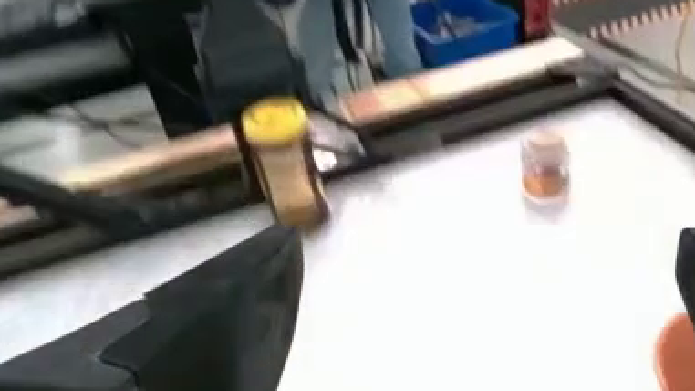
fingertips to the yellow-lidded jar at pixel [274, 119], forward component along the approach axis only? about 36.4 cm
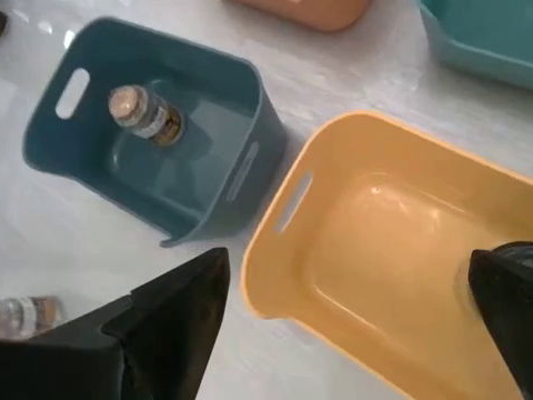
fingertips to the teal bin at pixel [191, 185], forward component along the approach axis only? about 22.7 cm
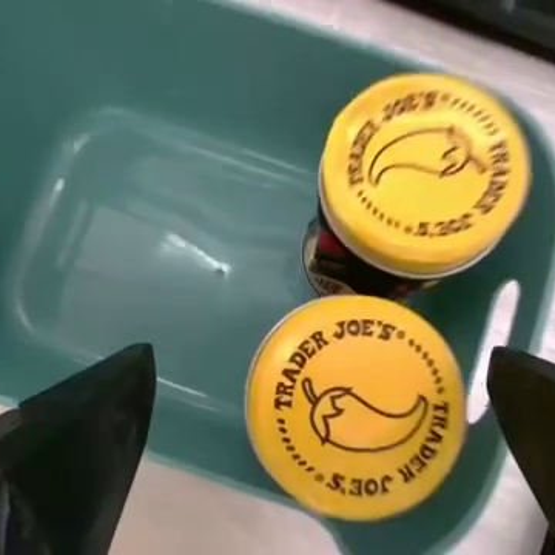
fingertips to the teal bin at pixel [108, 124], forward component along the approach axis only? about 14.4 cm
